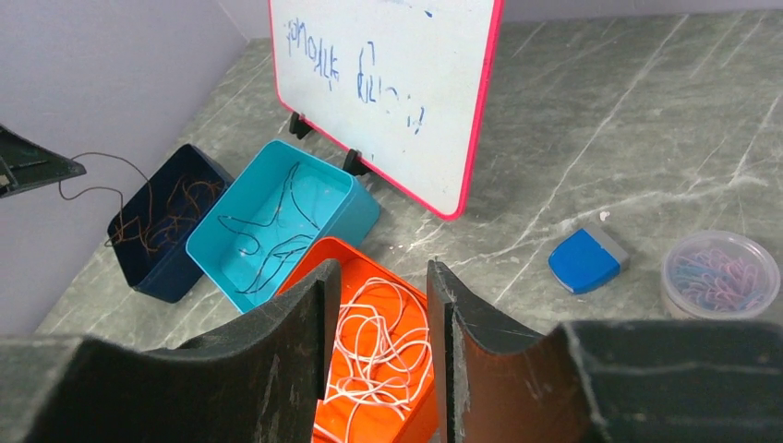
To fit around the small blue block at (588,258), the fingers should spread 53 millimeters.
From the lens, the orange tray at (370,419) is about 352 millimeters away.
Measured in 3D, the distance from the small blue block at (588,258) to the orange tray at (370,419) is 231 millimeters.
